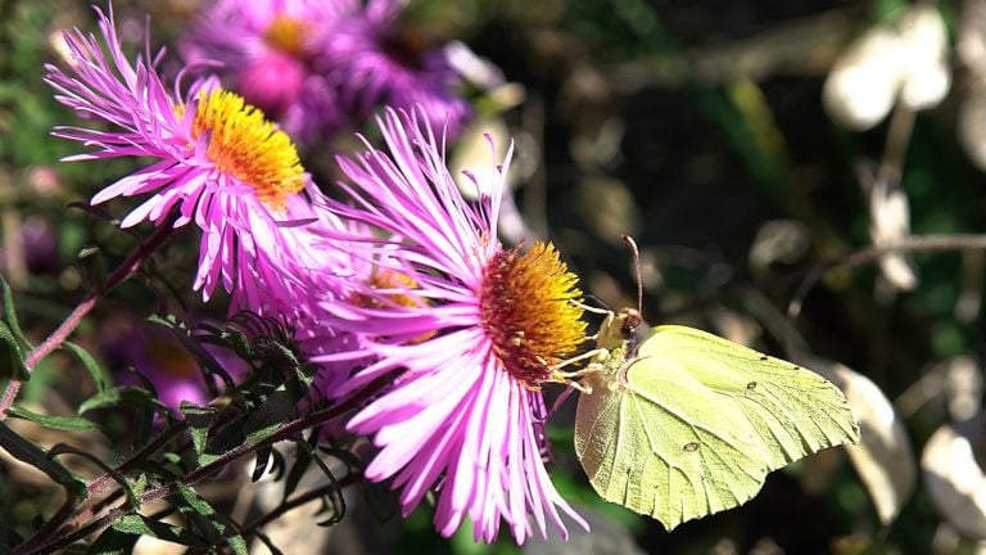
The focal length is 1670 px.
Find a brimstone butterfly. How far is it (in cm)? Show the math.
Location: (696, 418)
Edge pixels: (575, 418), (855, 423)
Apparent size = sqrt((855 - 575)^2 + (423 - 418)^2) = 280 px
Physical size: about 3.3 cm
Distance from the camera = focal length * physical size / apparent size = 1670 * 3.3 / 280 = 19.7 cm
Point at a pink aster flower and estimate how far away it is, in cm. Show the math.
Location: (455, 338)
Edge pixels: (405, 114), (493, 538)
Apparent size = sqrt((493 - 405)^2 + (538 - 114)^2) = 433 px
Physical size: about 4.4 cm
Distance from the camera = focal length * physical size / apparent size = 1670 * 4.4 / 433 = 17.0 cm
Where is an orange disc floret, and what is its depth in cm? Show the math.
Location: (532, 311)
Edge pixels: (524, 253), (539, 384)
Apparent size = sqrt((539 - 524)^2 + (384 - 253)^2) = 132 px
Physical size: about 1.4 cm
Distance from the camera = focal length * physical size / apparent size = 1670 * 1.4 / 132 = 17.7 cm
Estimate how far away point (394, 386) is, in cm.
16.2
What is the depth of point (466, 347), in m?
0.169
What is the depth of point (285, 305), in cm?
16.9
